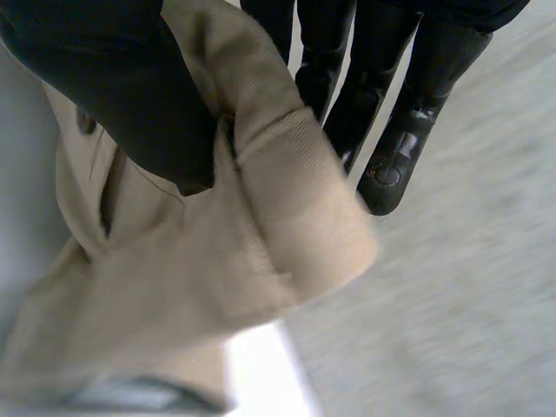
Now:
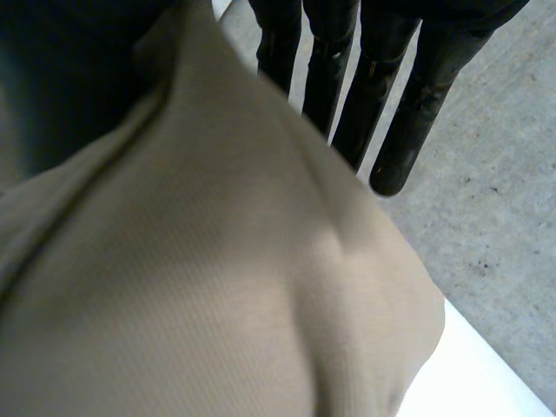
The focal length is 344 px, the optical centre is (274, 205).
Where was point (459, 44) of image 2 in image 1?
on the gripper
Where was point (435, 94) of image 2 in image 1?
on the gripper
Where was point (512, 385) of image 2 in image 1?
out of view
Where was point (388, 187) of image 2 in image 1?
on the gripper
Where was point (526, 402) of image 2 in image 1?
out of view
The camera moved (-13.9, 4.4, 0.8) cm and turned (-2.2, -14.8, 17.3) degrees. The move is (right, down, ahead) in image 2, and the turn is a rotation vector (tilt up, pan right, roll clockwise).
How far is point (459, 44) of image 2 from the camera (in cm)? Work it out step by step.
Match in image 1: it moves with the camera, so can't triangulate
Depth by eye ≈ 9.5 cm
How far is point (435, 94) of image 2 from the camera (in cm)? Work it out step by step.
Match in image 1: it moves with the camera, so can't triangulate
Depth by eye ≈ 10.9 cm
